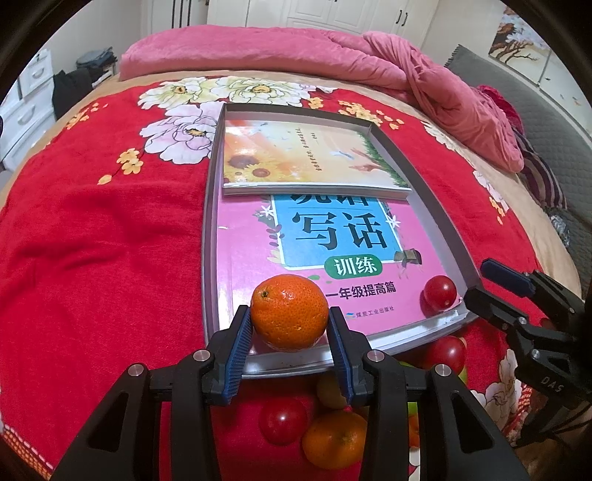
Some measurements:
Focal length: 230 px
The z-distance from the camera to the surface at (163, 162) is 0.19 m.
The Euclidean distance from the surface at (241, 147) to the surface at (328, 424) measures 0.25 m.
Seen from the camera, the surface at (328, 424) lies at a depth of 0.10 m.
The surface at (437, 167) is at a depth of 0.30 m.
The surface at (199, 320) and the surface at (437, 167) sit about 0.39 m from each other.
